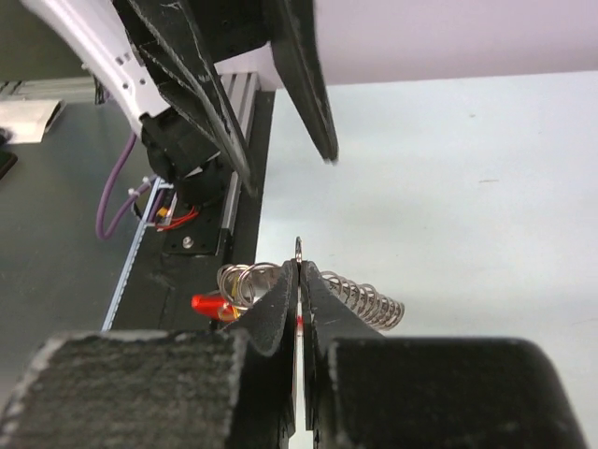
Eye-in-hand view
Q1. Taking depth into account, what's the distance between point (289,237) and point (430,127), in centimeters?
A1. 29.2

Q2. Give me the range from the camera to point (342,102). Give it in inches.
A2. 24.8

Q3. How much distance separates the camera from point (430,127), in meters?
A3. 0.572

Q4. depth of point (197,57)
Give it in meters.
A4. 0.130

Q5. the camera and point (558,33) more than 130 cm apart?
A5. no

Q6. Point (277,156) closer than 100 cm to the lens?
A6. yes

